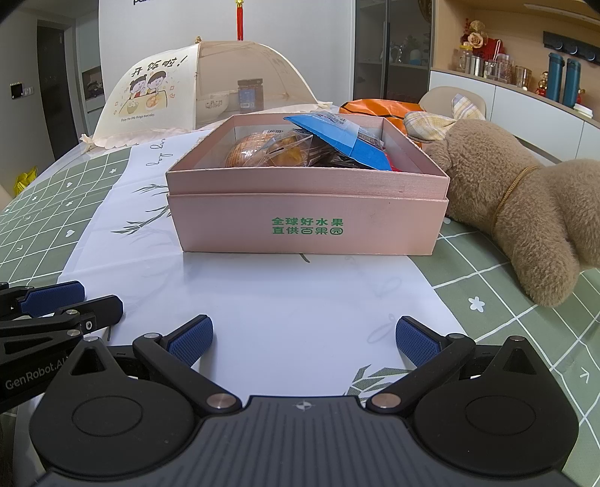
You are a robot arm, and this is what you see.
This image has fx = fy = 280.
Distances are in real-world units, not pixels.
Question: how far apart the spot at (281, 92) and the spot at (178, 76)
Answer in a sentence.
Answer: That's roughly 289 mm.

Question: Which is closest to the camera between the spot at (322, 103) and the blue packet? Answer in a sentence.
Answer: Pretty sure it's the blue packet.

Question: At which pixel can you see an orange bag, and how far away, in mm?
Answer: (378, 106), 370 mm

